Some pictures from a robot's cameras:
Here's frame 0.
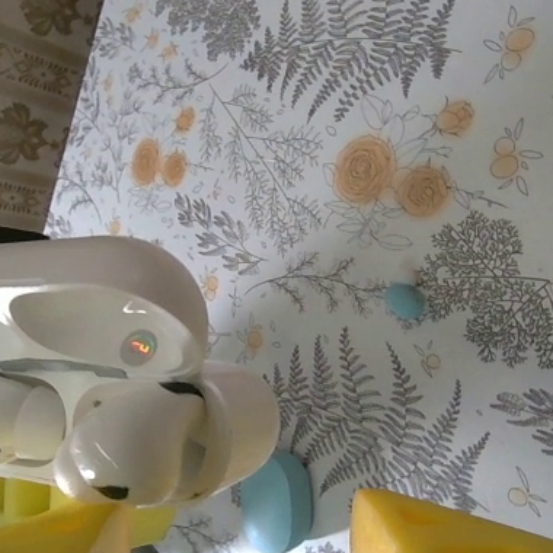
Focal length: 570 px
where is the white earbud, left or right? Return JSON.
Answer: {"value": "left"}
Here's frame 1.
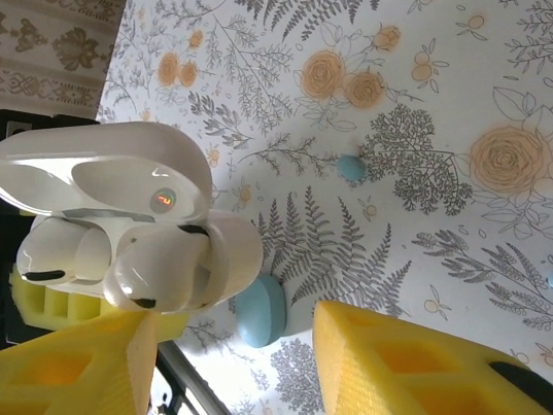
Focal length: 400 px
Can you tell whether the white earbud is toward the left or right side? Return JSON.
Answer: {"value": "left"}
